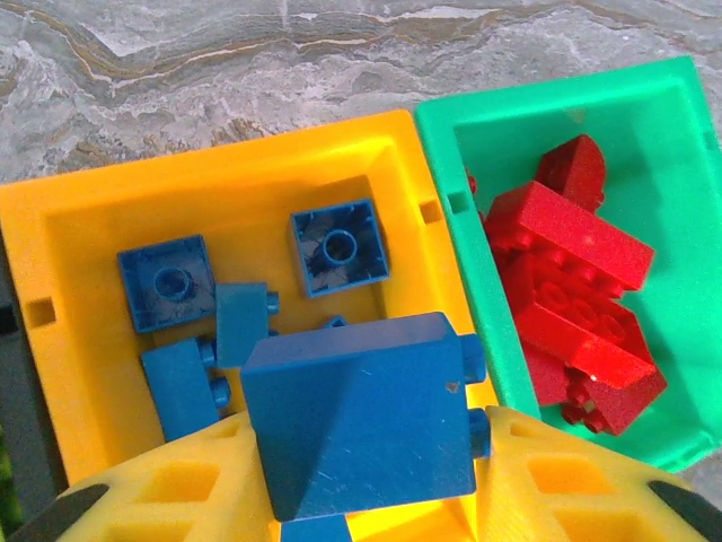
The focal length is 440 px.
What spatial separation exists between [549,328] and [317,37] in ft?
0.572

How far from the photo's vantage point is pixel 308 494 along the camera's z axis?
80mm

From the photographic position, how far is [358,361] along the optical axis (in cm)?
7.7

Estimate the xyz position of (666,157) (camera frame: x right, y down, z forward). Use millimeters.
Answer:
(123, -47, 180)

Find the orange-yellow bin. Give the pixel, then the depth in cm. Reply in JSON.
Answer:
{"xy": [204, 158], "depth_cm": 12.6}

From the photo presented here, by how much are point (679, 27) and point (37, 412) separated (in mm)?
374

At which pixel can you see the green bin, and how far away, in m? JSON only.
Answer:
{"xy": [564, 95], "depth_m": 0.155}

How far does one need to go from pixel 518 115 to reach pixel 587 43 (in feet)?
0.503

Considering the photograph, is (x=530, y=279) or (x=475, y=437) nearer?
(x=475, y=437)

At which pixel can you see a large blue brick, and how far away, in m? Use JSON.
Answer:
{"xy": [361, 419], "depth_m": 0.078}

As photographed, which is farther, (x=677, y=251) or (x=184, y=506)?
(x=677, y=251)

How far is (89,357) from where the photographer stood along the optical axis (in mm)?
120

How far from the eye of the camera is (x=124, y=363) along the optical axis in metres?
0.143

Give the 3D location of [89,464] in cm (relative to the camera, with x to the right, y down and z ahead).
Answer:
(-7.1, 4.9, 11.2)

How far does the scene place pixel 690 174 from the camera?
17.2 centimetres

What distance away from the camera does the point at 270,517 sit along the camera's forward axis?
7.2 centimetres

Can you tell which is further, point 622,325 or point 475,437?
point 622,325

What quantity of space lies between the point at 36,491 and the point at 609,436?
223 mm

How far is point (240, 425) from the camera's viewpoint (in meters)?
0.082

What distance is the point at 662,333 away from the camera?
20.6 centimetres
